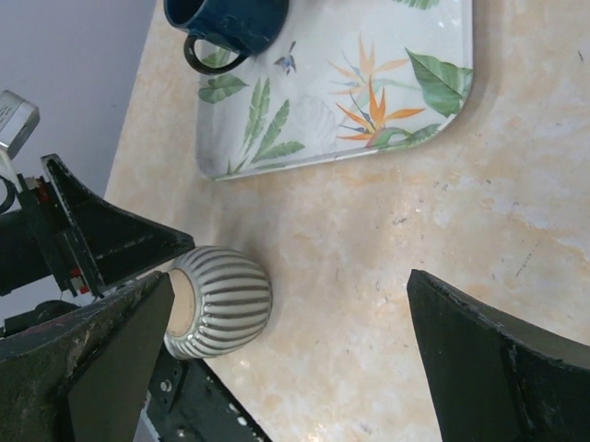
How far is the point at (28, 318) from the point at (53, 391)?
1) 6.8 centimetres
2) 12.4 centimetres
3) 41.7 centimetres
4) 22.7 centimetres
3) 41.7 centimetres
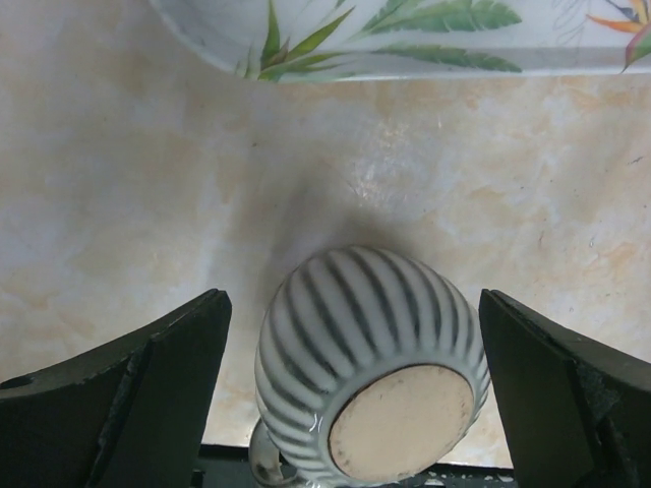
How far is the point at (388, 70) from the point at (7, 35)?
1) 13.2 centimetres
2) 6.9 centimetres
1) 13.2 centimetres
